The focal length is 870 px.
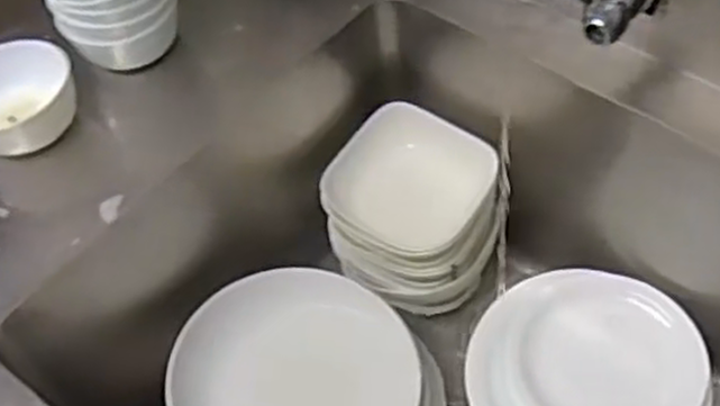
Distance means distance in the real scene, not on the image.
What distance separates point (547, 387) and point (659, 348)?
0.112 metres

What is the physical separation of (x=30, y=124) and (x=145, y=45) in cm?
12.1

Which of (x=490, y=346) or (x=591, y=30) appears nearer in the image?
(x=591, y=30)

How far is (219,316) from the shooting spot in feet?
2.705

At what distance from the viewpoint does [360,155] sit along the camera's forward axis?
34.55 inches

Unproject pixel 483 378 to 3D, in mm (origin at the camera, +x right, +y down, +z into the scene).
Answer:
(122, 172, 844)

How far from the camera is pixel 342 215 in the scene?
86.1 cm

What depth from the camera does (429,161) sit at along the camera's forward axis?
0.865m

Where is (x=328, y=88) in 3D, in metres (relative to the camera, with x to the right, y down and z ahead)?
(-0.030, -0.113, 0.871)

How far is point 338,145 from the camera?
2.922 feet

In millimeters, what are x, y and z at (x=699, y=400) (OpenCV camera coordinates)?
(318, 185, 790)

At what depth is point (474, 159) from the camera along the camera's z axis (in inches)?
33.65

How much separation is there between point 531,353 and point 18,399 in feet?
1.522

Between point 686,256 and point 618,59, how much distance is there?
0.204m

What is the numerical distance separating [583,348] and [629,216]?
141mm

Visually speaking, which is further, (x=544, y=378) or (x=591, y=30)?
(x=544, y=378)

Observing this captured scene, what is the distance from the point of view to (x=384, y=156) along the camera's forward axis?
2.860 ft

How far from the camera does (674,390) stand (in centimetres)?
79.1

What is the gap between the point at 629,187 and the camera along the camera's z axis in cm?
84.3

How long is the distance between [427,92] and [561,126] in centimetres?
14.1
